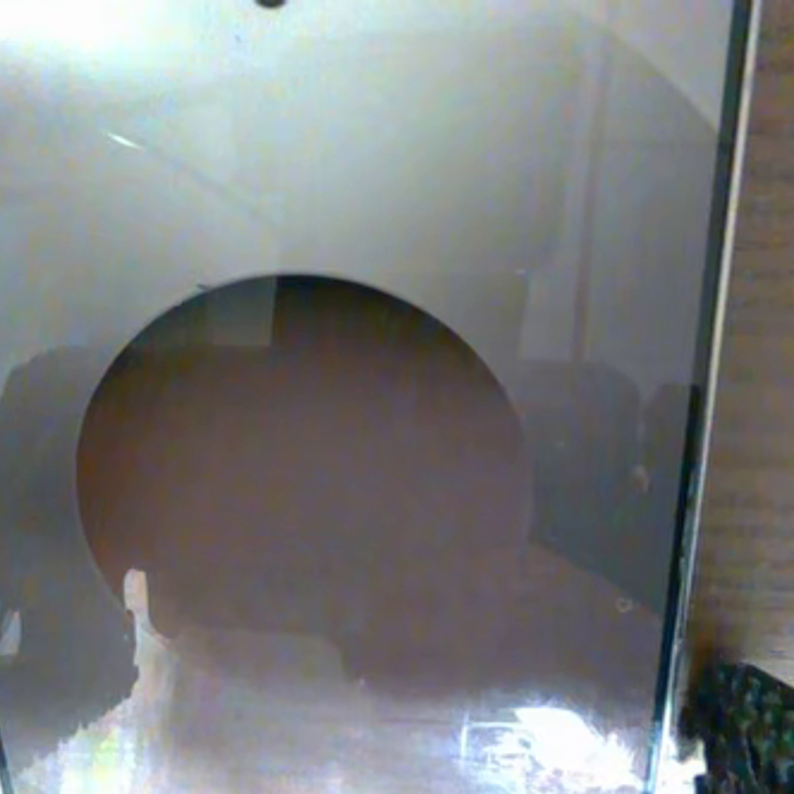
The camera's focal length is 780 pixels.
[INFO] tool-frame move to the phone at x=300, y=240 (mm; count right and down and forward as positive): [-3, -56, 2]
